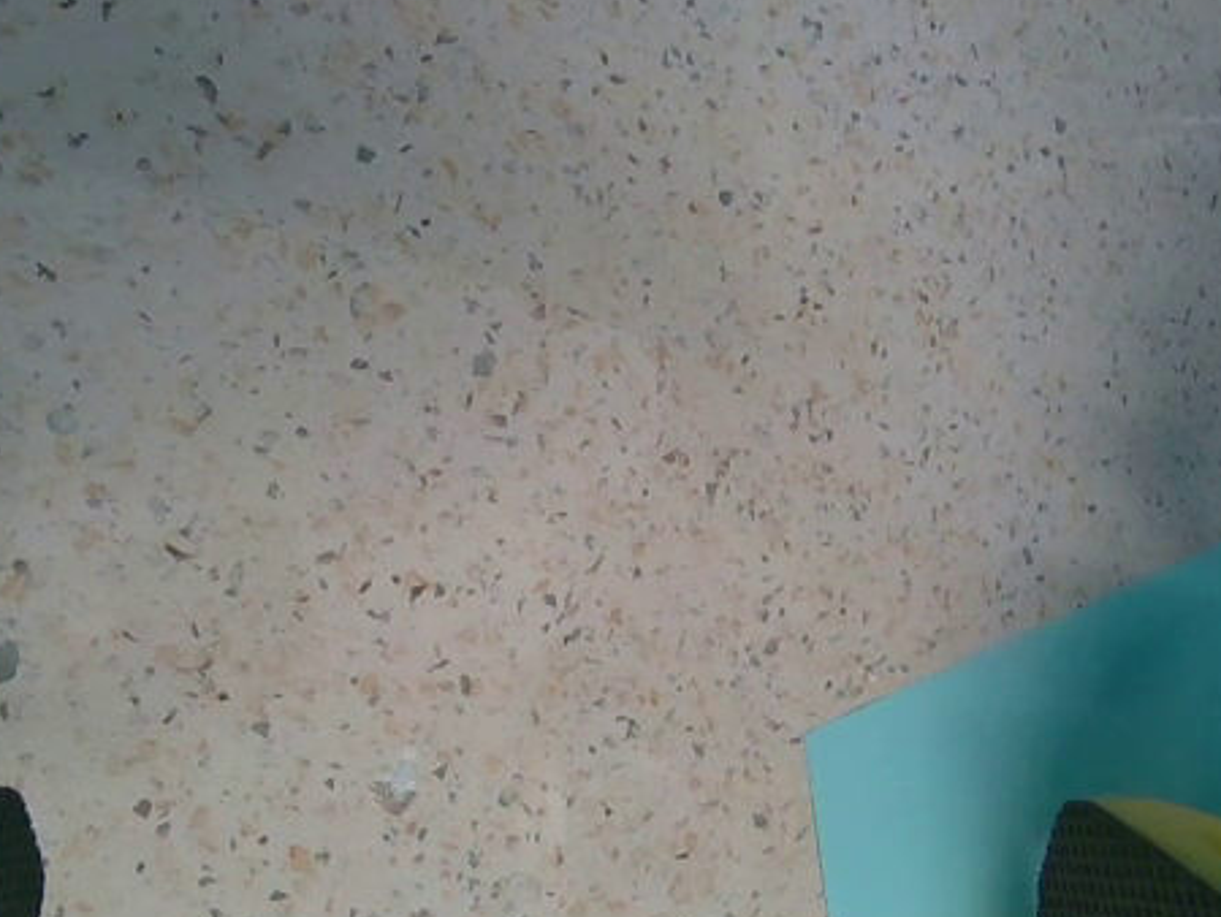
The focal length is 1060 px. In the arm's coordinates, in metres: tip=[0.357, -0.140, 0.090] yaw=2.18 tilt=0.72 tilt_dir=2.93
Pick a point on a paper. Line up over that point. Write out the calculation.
Paper: pixel (1140, 698)
Where the gripper would land: (260, 675)
Gap right in the image: about 0.238 m
Gap up in the image: about -0.033 m
Image right, in the arm's axes = (cos(yaw), sin(yaw)) = (cos(2.18), sin(2.18)) = (-0.572, 0.820)
Image up, in the arm's axes = (-sin(yaw), cos(yaw)) = (-0.820, -0.572)
Move = gap right * image right + gap up * image up = 0.238 * (-0.572, 0.820) + (-0.033) * (-0.820, -0.572) = (-0.109, 0.214) m
Target = tip + move = (0.357, -0.140) + (-0.109, 0.214) = (0.248, 0.074) m
Length of the move = sqrt((-0.109)^2 + 0.214^2) = 0.240 m
Lined up already (within 0.02 m)? 0.240 >= 0.02, so no
